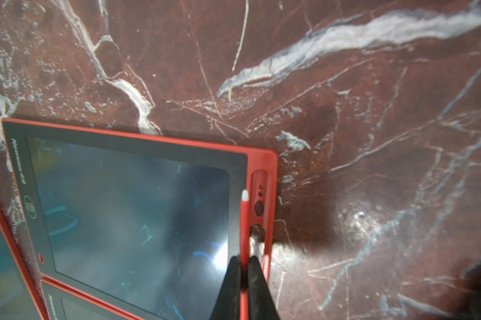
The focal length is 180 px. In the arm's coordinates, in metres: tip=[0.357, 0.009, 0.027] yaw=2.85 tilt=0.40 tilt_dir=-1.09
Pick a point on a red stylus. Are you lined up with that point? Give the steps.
Red stylus: at (244, 215)
Where the gripper would land: (250, 249)
Gap right in the picture ~ 0.000 m
Gap up in the picture ~ 0.026 m
Picture right, in the arm's axes = (cos(yaw), sin(yaw)) = (cos(2.85), sin(2.85)) = (-0.958, 0.287)
Picture up, in the arm's axes = (-sin(yaw), cos(yaw)) = (-0.287, -0.958)
Move = gap right * picture right + gap up * picture up = 0.000 * (-0.958, 0.287) + 0.026 * (-0.287, -0.958) = (-0.007, -0.025) m
Goal = tip + move = (0.357, 0.009) + (-0.007, -0.025) = (0.350, -0.016) m
Length of the move = sqrt((-0.007)**2 + (-0.025)**2) = 0.026 m
Lined up (within 0.02 m)? 0.026 >= 0.02, so no
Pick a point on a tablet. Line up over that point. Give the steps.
Tablet: at (127, 198)
Where the gripper would land: (250, 249)
Gap right in the picture ~ -0.088 m
Gap up in the picture ~ 0.021 m
Picture right, in the arm's axes = (cos(yaw), sin(yaw)) = (cos(2.85), sin(2.85)) = (-0.958, 0.287)
Picture up, in the arm's axes = (-sin(yaw), cos(yaw)) = (-0.287, -0.958)
Move = gap right * picture right + gap up * picture up = -0.088 * (-0.958, 0.287) + 0.021 * (-0.287, -0.958) = (0.078, -0.045) m
Goal = tip + move = (0.357, 0.009) + (0.078, -0.045) = (0.435, -0.036) m
Length of the move = sqrt(0.078**2 + (-0.045)**2) = 0.090 m
Lined up before the move (within 0.02 m)? 0.090 >= 0.02, so no
